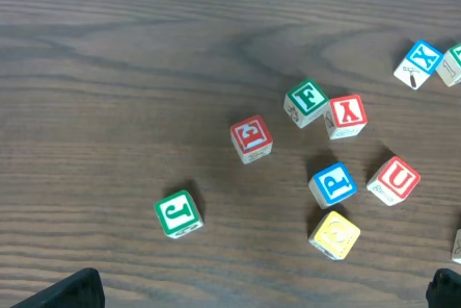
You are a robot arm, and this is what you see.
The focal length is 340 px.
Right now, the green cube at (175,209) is 20.1 cm from the gripper tips.
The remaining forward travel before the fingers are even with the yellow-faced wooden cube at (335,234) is 16.0 cm.
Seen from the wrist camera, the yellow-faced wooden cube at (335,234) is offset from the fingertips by 6.2 cm to the right.
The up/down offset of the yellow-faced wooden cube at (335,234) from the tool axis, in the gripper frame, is 10.2 cm down.
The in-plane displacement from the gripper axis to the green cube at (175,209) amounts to 7.3 cm to the left and 8.3 cm down.
